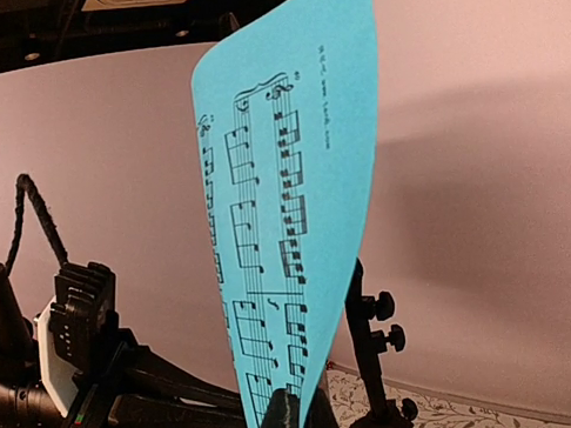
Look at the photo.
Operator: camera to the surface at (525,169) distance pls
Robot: 55 centimeters
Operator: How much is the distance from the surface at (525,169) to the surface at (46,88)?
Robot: 89 centimeters
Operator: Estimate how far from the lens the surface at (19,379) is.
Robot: 21 centimeters
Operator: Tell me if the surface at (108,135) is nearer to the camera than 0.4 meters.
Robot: no
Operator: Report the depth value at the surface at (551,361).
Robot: 59 centimeters
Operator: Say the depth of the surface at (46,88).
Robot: 69 centimeters
